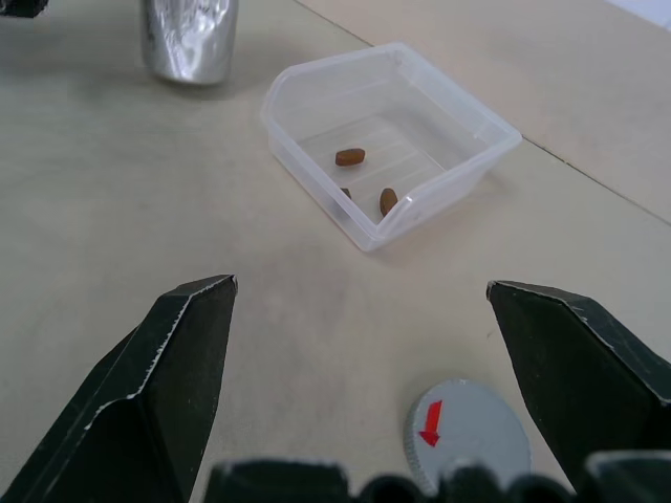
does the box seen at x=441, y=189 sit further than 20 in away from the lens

Nope

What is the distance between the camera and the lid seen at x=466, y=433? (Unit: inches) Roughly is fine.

6 in

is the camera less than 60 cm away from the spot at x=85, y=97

Yep

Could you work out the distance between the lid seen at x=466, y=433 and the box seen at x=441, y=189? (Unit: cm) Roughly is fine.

11 cm

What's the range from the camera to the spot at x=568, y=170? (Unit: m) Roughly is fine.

0.30 m

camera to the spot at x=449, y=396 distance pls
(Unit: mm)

170 mm

